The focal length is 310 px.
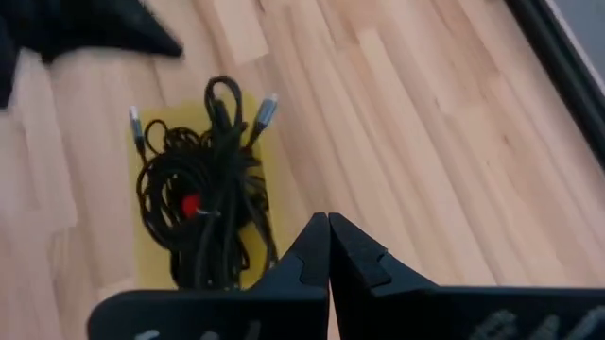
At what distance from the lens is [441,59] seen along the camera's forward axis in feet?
1.075

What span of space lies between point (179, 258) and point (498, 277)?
305 mm

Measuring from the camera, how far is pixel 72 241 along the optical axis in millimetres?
351

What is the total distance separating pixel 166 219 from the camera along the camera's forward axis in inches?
11.70

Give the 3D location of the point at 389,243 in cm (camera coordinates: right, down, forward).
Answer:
(9.0, 7.0, 30.7)

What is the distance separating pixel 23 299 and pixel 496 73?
578mm

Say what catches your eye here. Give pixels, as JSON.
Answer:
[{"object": "USB-C cables", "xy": [204, 204]}]

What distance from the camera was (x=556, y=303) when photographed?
0.035 meters

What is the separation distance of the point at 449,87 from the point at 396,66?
5.9 centimetres

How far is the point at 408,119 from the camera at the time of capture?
0.323m

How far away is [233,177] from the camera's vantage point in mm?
295

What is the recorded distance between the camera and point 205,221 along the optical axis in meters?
0.273

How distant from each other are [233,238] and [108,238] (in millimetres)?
169

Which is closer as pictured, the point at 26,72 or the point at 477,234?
the point at 477,234

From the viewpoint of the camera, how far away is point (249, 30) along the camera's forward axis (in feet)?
1.194

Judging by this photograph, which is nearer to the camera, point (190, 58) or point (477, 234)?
point (477, 234)

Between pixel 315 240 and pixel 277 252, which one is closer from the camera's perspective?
pixel 315 240

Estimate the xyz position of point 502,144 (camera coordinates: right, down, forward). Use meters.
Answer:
(0.204, -0.028, 0.306)
